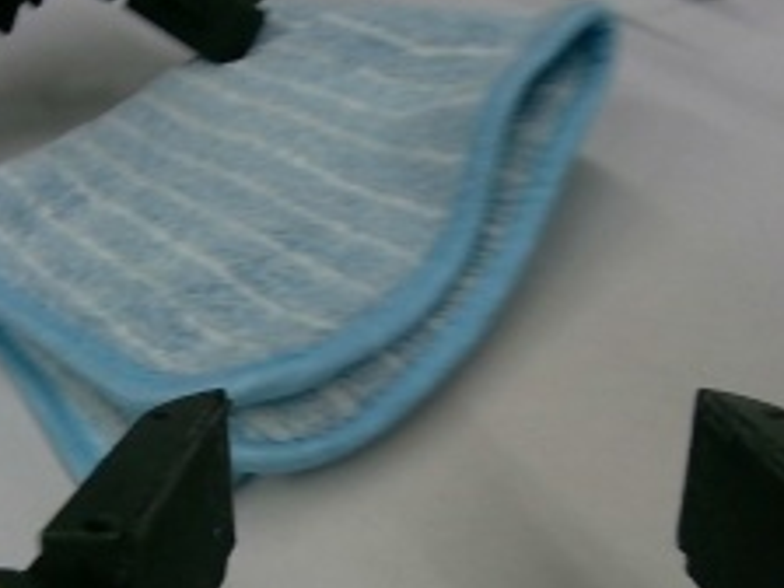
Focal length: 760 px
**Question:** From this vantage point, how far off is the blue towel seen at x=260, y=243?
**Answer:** About 189 millimeters.

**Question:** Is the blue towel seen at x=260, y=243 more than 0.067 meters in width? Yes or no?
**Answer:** yes

